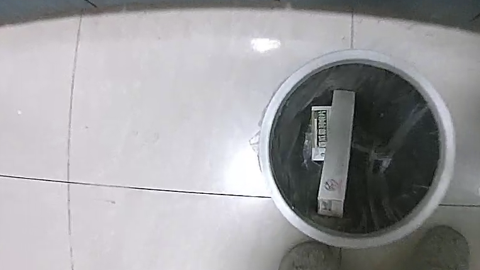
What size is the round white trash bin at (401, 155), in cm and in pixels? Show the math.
True span ≈ 25.3 cm
Edge pixels: (323, 56), (393, 241)
Apparent span = sqrt((393 - 323)^2 + (241 - 56)^2) = 198 px
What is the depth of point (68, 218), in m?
0.771
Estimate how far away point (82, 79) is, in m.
0.759
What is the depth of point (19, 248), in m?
0.777
